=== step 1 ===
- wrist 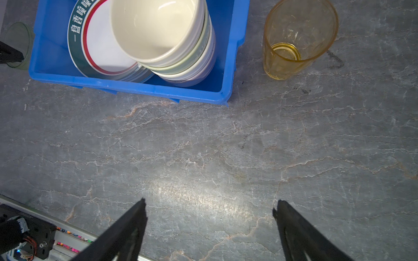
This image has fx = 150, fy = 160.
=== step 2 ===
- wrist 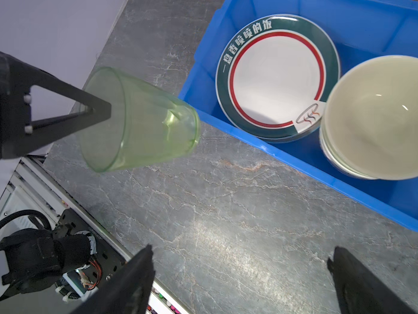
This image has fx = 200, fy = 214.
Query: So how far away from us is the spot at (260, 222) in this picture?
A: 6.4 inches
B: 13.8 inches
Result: B
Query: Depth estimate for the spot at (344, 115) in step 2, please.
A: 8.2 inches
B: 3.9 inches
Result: A
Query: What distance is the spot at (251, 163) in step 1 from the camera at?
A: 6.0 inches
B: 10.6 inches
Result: B
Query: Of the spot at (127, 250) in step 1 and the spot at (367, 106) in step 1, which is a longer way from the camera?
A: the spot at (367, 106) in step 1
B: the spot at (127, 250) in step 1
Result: A
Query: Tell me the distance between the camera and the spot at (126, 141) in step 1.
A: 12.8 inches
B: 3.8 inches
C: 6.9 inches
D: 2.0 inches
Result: A
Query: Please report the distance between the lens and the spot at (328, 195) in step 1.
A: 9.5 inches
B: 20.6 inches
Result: A
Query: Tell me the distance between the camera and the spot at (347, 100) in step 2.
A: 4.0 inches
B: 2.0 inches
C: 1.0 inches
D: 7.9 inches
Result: D
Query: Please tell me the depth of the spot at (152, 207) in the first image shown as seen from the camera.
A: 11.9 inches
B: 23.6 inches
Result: A
